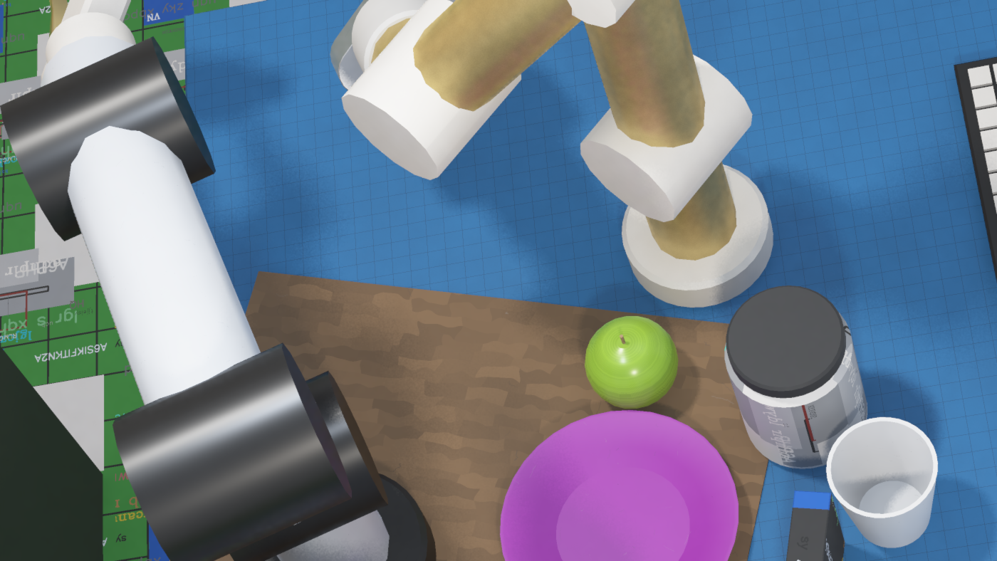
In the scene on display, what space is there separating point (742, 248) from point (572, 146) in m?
0.188

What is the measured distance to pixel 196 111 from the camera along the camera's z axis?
7.539 feet

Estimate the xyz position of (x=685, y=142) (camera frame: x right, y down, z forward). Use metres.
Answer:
(0.130, -0.096, 1.954)

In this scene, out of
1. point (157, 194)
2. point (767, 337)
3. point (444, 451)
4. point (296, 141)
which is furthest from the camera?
point (296, 141)

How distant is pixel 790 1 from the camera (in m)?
2.224

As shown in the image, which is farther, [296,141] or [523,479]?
[296,141]

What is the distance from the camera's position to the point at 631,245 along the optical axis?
2107 mm

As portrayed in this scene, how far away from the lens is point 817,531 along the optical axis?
1.907 m

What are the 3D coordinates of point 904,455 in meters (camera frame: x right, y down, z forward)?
(0.284, 0.123, 1.972)

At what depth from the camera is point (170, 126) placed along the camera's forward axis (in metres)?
1.809

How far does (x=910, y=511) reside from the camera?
75.29 inches

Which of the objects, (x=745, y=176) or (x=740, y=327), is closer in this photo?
(x=740, y=327)

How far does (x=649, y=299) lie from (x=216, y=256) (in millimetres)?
472

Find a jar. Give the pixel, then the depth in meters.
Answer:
(794, 374), 1.921 meters

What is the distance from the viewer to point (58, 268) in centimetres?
323.8

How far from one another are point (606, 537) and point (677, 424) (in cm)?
9.6

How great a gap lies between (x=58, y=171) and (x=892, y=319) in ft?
2.090

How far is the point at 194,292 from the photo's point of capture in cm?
170.2
